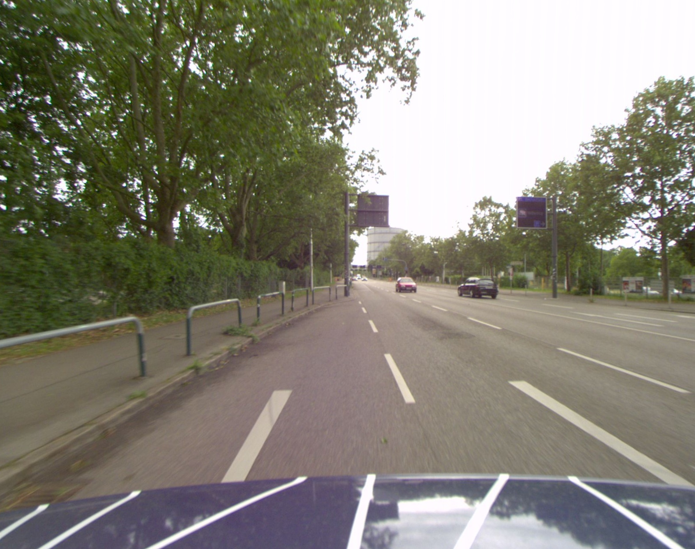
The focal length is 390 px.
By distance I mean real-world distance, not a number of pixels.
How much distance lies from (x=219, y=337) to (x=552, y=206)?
107 ft

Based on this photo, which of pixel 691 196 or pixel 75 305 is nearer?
pixel 75 305

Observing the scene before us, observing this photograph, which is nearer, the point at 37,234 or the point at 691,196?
the point at 37,234

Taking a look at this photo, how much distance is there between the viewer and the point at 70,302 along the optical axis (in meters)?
9.90

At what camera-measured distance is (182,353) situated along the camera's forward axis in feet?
27.2

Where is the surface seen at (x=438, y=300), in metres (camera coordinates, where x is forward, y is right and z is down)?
(22.90, 5.50, 1.58)

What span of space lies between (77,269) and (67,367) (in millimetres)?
3881

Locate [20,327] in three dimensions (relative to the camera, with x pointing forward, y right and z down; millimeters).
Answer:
(8417, -6581, 1085)

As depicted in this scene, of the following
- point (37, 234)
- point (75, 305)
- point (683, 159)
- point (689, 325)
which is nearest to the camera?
point (37, 234)

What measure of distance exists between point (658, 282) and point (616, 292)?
4.17 m

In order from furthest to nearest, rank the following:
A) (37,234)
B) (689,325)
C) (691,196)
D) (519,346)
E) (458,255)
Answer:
(458,255) → (691,196) → (689,325) → (37,234) → (519,346)

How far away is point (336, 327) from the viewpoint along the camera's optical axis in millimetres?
13000

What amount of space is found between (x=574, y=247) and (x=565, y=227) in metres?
2.31

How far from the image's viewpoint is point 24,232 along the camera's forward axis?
347 inches

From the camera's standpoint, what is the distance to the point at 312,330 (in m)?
12.4

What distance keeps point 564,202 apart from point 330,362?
29441mm

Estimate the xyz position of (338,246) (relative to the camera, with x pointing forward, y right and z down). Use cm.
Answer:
(5752, -99, -405)

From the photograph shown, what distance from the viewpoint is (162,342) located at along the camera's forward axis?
31.2 ft

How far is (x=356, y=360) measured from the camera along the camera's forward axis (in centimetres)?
764

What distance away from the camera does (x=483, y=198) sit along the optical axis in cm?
5130

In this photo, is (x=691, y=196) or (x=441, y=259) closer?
(x=691, y=196)

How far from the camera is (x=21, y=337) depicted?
8.40 m

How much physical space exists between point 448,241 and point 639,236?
126 feet
